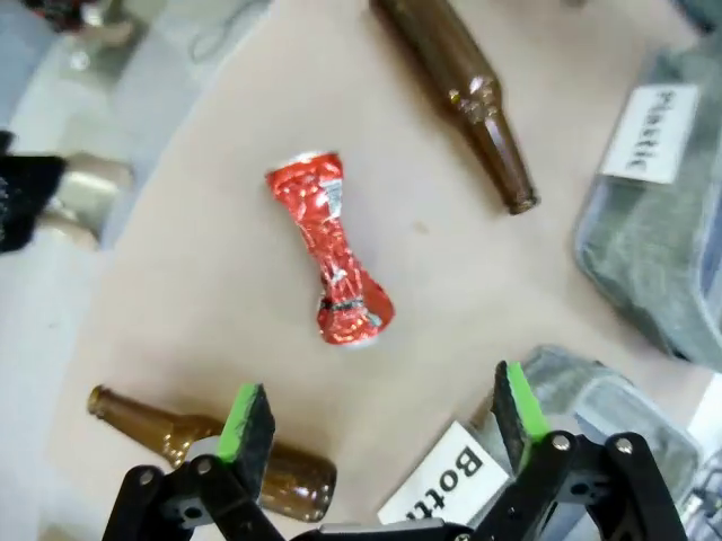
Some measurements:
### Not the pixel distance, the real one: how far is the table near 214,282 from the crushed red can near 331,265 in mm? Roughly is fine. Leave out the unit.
96

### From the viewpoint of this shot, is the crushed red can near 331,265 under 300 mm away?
yes

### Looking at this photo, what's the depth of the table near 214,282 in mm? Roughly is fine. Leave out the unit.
282

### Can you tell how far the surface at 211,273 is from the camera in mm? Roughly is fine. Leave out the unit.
281

